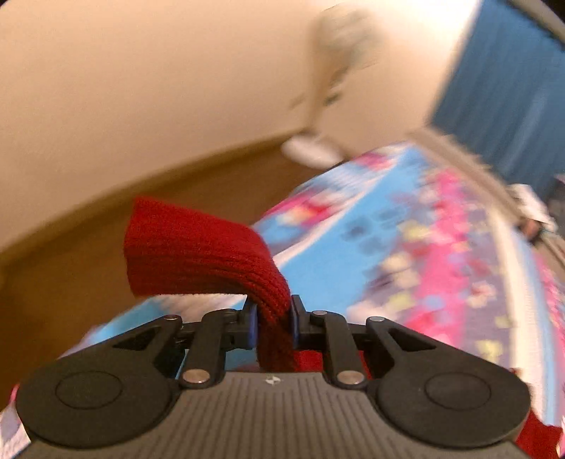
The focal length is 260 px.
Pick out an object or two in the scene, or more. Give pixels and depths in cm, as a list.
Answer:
- patterned blanket (417, 254): 49.9 cm

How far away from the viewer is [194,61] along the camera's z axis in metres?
0.88

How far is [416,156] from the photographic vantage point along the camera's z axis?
105.6 centimetres

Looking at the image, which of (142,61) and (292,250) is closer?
(292,250)

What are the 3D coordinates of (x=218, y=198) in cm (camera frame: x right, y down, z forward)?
(-27.1, -18.1, 124.1)

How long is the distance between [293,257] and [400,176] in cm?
59.3

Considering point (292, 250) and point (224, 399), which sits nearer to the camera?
point (224, 399)

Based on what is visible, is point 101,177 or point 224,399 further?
point 101,177

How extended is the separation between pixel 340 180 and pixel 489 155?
2.09 meters

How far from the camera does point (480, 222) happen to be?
78.9 cm

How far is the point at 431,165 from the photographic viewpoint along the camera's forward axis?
1.05m

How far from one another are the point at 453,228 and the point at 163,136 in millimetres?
1164

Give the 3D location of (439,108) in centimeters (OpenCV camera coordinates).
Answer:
(146.9, -114.0, 179.9)

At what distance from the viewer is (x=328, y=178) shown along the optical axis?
619mm

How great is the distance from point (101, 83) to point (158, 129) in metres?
0.36

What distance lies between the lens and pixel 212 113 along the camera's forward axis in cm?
117.0

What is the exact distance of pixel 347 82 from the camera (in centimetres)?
154.6

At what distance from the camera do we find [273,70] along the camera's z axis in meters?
1.28
